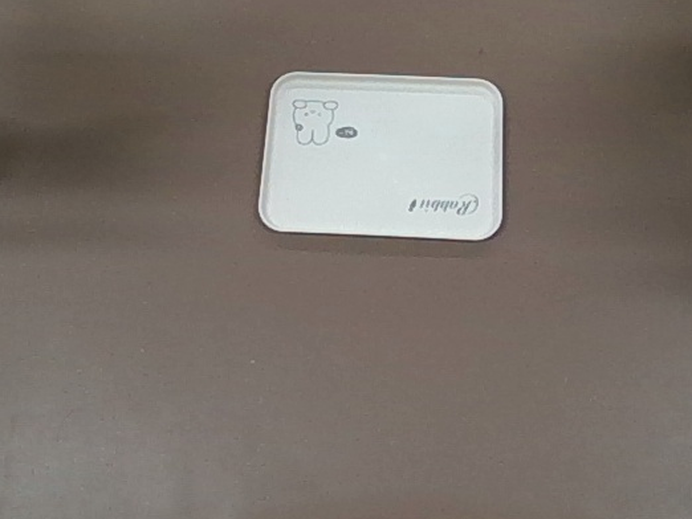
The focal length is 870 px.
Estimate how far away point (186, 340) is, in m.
1.054
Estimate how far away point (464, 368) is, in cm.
103.5
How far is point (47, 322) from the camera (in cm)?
106.5
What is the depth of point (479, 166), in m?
1.118
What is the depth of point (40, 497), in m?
0.994
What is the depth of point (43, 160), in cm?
114.1
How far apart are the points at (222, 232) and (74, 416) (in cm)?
27.5
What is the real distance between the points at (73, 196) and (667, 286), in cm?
75.4
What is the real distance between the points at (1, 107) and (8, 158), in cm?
7.6
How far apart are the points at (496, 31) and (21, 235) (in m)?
0.676
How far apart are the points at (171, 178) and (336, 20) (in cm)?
31.0
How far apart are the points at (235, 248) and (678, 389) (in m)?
0.556
